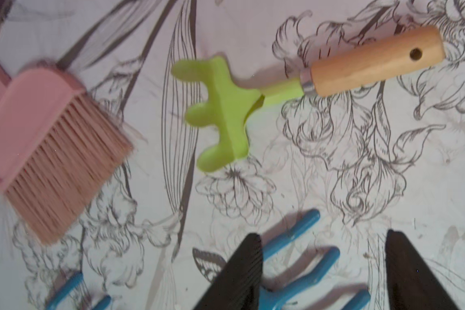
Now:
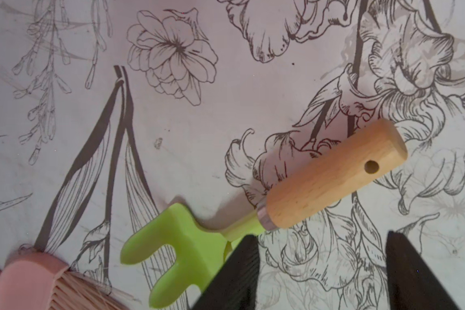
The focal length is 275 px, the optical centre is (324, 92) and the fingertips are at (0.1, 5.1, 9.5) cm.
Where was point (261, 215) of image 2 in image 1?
[303, 75]
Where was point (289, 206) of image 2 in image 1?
[332, 72]
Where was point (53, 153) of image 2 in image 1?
out of view
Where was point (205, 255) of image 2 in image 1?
[228, 113]
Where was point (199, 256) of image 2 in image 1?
[222, 112]
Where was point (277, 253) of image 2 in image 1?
[295, 126]
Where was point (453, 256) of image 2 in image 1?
[445, 165]
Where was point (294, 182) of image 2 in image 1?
[339, 57]
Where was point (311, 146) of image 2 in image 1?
[358, 41]
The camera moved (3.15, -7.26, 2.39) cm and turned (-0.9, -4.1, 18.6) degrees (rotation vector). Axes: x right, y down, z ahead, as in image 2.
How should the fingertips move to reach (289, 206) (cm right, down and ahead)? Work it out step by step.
In image 1: (332, 72)
Lens distortion: small
With the camera's turn undone = (332, 72) rotated by (0.9, 4.1, -18.6) degrees = (344, 63)
Shift in y = 63 − 206 = -143 px
Pixels from centre = 63 − 92 = -29 px
Depth = (focal length × move down − pixels from centre × move ahead) / shift = (275 × (-7.26) − (-29) × 2.39) / (-143) = (-1996.5 − (-69.31)) / (-143) = -1927.19 / (-143) = 13.5 cm
Right of the camera ≈ -1.7 cm
Down from the camera ≈ 5.2 cm
From the fingertips = (right, down, depth) − fingertips = (-1.7, 5.2, 13.5) − (0.1, 5.1, 9.5) = (-1.8, 0.1, 4.0) cm
Between the fingers? no
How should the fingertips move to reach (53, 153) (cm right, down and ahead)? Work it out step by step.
In image 1: out of view, so can't triangulate
Depth by eye ≈ 20.5 cm
Right of the camera ≈ -20.2 cm
Down from the camera ≈ 4.3 cm
From the fingertips = (right, down, depth) − fingertips = (-20.2, 4.3, 20.5) − (0.1, 5.1, 9.5) = (-20.3, -0.8, 11.0) cm
Between the fingers? no
